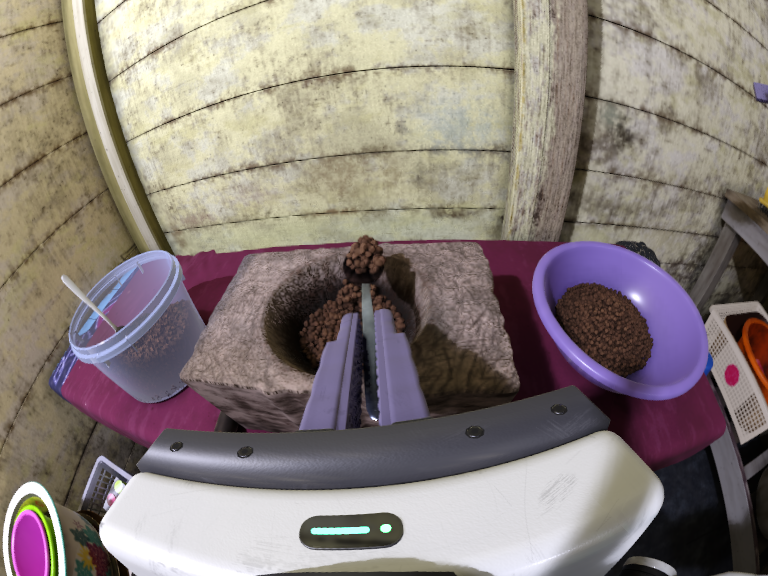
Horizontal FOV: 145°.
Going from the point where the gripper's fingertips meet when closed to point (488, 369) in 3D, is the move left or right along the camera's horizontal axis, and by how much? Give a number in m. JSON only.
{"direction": "right", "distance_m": 0.086}

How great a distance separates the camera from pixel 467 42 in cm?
36.3

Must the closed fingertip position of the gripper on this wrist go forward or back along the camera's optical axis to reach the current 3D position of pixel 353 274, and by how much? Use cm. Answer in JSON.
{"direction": "forward", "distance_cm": 6.0}

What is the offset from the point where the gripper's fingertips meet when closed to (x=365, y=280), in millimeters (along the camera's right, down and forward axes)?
(-6, -34, 54)

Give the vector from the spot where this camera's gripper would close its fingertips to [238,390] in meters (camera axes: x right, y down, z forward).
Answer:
(-0.110, 0.058, 0.015)

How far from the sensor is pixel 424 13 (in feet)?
1.107

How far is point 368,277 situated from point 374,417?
0.425ft

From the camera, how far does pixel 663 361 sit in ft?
0.937

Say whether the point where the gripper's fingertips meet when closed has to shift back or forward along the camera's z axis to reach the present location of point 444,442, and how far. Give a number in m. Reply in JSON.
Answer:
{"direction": "back", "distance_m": 0.142}

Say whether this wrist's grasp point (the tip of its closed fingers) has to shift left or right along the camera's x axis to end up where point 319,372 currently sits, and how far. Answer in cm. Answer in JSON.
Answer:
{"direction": "left", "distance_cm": 1.8}

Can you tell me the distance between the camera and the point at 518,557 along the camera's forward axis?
3.2 cm

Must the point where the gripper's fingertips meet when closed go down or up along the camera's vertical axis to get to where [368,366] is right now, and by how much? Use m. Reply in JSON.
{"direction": "down", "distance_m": 0.023}

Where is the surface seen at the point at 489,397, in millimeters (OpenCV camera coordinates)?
(76, 79, 201)

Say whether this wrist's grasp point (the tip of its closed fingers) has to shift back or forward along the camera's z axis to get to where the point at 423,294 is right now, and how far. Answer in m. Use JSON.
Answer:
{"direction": "forward", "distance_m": 0.076}

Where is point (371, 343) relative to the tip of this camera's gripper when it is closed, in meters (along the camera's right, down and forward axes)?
(0.002, 0.010, -0.006)

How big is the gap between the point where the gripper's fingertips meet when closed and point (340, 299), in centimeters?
13.1

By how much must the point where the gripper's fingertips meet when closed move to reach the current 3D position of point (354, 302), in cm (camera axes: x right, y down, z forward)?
(-2.2, -1.1, 12.8)

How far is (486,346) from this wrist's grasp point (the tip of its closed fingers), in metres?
0.092
